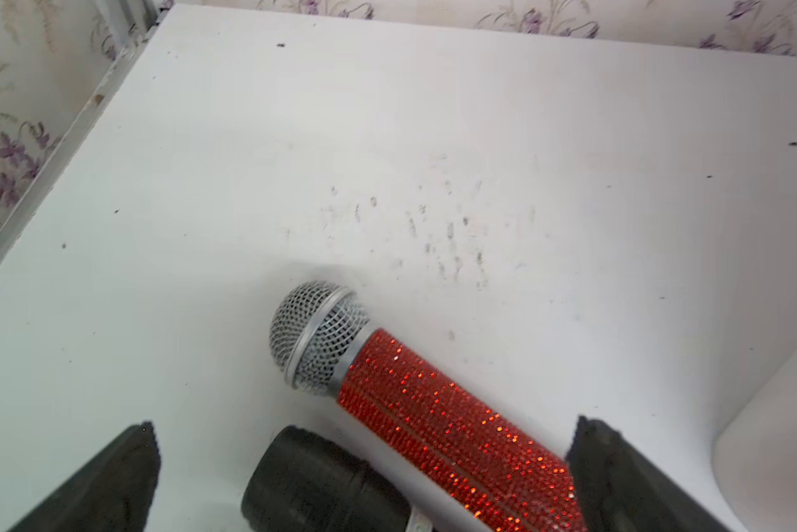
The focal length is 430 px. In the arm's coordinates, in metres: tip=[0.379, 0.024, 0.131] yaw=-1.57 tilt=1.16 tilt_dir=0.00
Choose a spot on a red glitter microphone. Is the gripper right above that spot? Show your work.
Red glitter microphone: at (458, 440)
Where the gripper would land: (370, 499)
Gap right in the image ≈ 0.037 m
Gap up in the image ≈ 0.020 m
Image right, in the arm's axes = (cos(yaw), sin(yaw)) = (cos(-1.57), sin(-1.57)) = (0.001, -1.000)
Image up, in the arm's axes = (-sin(yaw), cos(yaw)) = (1.000, 0.001)
Move = gap right × image right + gap up × image up = 0.037 × (0.001, -1.000) + 0.020 × (1.000, 0.001) = (0.020, -0.037) m
Goal = tip + move = (0.379, 0.024) + (0.020, -0.037) = (0.399, -0.013) m
Distance to move = √(0.020² + (-0.037)²) = 0.042 m
Lined up (within 0.02 m)? 0.042 ≥ 0.02, so no
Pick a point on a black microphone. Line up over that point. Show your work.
Black microphone: at (327, 498)
Where the gripper would land: (370, 499)
Gap right in the image ≈ -0.016 m
Gap up in the image ≈ 0.000 m
Image right, in the arm's axes = (cos(yaw), sin(yaw)) = (cos(-1.57), sin(-1.57)) = (0.001, -1.000)
Image up, in the arm's axes = (-sin(yaw), cos(yaw)) = (1.000, 0.001)
Move = gap right × image right + gap up × image up = -0.016 × (0.001, -1.000) + 0.000 × (1.000, 0.001) = (0.000, 0.016) m
Goal = tip + move = (0.379, 0.024) + (0.000, 0.016) = (0.379, 0.040) m
Distance to move = √(0.000² + 0.016²) = 0.016 m
Already lined up (within 0.02 m)? 0.016 < 0.02, so yes
